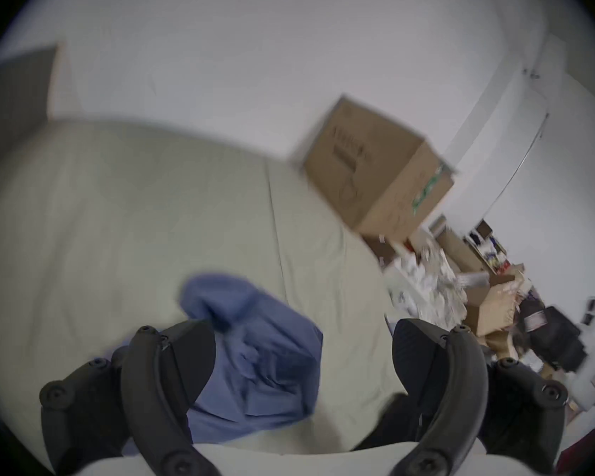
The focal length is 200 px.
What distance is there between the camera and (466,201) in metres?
2.08

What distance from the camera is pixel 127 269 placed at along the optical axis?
273 millimetres

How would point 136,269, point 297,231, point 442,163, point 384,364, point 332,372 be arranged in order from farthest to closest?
point 442,163 → point 297,231 → point 384,364 → point 332,372 → point 136,269

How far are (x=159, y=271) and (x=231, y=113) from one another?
0.83 metres

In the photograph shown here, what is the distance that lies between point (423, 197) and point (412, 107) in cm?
83.7

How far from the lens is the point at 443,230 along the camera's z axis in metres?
1.42

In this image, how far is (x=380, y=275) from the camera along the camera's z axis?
28.14 inches

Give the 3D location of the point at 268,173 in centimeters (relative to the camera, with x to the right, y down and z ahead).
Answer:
(-12.9, -29.0, 86.5)

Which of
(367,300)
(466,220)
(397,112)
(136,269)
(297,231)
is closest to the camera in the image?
(136,269)

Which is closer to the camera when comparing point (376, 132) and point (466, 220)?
point (376, 132)

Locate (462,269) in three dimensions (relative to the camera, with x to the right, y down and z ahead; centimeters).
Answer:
(131.3, 26.3, 123.8)

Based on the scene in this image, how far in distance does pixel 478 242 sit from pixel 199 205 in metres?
2.69

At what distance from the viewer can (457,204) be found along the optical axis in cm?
218.4

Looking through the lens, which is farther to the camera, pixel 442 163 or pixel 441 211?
pixel 441 211

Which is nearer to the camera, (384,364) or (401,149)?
(384,364)

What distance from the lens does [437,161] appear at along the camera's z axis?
0.69 m

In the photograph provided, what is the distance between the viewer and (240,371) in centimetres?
25.3

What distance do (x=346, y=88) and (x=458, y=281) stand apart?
1.48 metres

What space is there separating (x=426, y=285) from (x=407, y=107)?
4.054 feet

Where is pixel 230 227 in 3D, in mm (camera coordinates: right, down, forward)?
(-171, -27, 496)

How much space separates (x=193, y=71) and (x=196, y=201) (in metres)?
0.65

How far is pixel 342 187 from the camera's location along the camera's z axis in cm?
91.4

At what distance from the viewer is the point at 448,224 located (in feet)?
7.41
